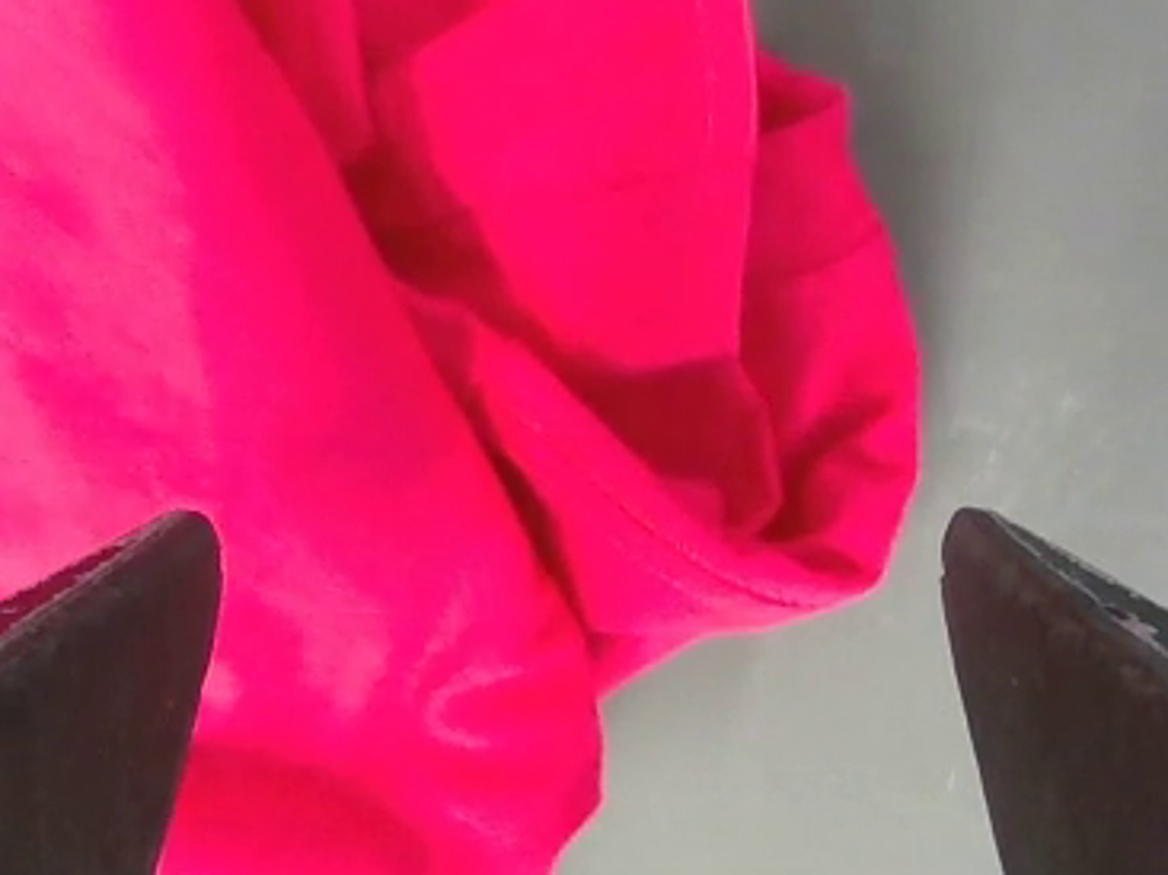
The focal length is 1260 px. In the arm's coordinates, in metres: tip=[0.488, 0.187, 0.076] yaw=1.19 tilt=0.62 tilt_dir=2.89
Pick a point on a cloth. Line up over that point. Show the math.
Cloth: at (173, 62)
Going straight down, the gripper lands at: (598, 463)
Error right in the image ≈ -0.053 m
Error up in the image ≈ 0.054 m
Image right, in the arm's axes = (cos(yaw), sin(yaw)) = (cos(1.19), sin(1.19)) = (0.372, 0.928)
Image up, in the arm's axes = (-sin(yaw), cos(yaw)) = (-0.928, 0.372)
Move = error right × image right + error up × image up = -0.053 × (0.372, 0.928) + 0.054 × (-0.928, 0.372) = (-0.070, -0.029) m
New position = tip + move = (0.488, 0.187) + (-0.070, -0.029) = (0.418, 0.158) m
Distance to move = √((-0.070)² + (-0.029)²) = 0.076 m
Already lined up (within 0.02 m)? 0.076 ≥ 0.02, so no
